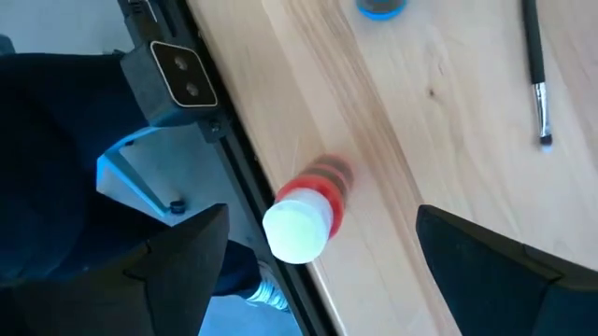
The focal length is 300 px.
1. Guess how far the white cap is from the lens.
11.9 cm
2. Planning a pinch grasp on the white cap: how wide is it?
3.1 cm
